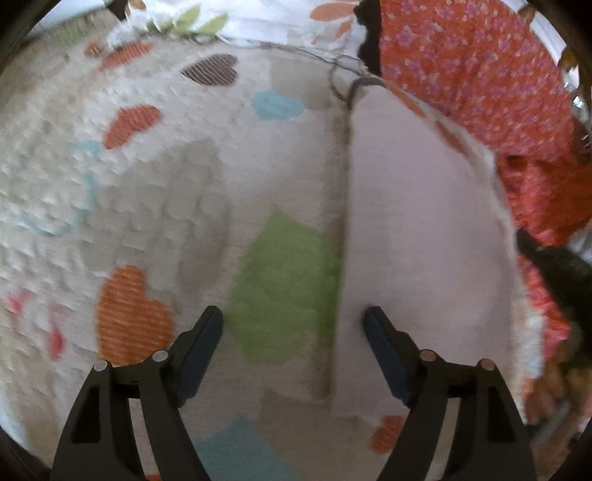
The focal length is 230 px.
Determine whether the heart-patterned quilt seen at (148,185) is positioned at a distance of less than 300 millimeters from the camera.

Yes

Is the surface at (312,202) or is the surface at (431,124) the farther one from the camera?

The surface at (431,124).

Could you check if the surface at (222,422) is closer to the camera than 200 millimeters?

Yes

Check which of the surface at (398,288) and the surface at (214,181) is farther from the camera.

It's the surface at (214,181).

